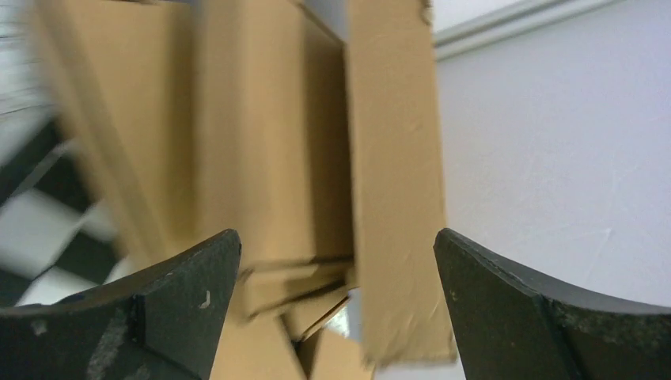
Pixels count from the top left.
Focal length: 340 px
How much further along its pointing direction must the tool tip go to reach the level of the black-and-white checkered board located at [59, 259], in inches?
Close to 0.9 in.
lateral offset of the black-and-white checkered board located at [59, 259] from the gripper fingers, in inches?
Close to 6.8 in left.
